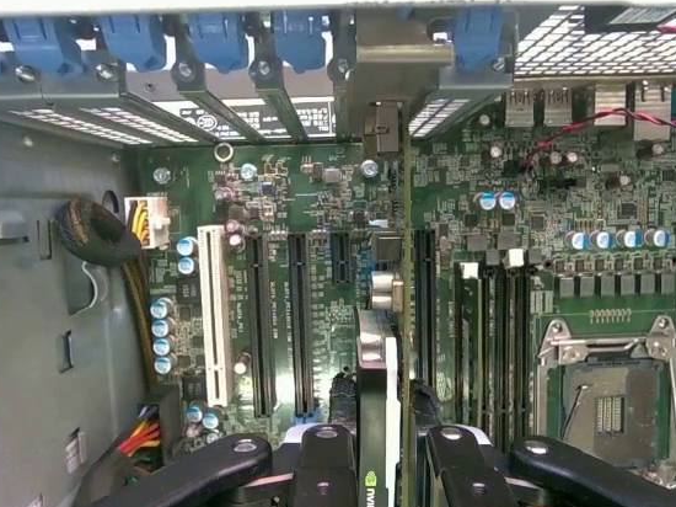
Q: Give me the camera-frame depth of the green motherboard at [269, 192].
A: 23.8 centimeters.
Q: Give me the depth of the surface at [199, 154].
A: 23.7 centimeters.
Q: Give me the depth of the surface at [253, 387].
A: 24.5 centimeters.
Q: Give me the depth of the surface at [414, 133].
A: 21.2 centimeters.
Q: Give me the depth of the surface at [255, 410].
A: 24.6 centimeters.
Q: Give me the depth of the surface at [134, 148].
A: 23.3 centimeters.
